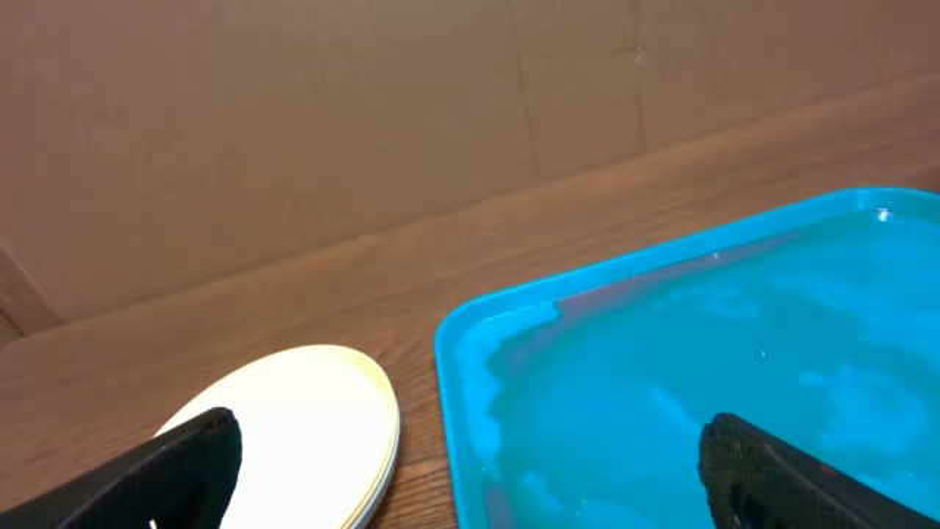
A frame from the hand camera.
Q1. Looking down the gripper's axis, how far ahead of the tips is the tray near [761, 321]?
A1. 0.203 m

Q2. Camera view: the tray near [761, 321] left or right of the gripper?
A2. right

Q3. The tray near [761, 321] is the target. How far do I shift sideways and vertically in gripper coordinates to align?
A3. right 0.197 m, then down 0.103 m

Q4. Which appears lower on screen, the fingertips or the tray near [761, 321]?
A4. the fingertips

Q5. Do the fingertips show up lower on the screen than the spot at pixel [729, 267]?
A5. yes

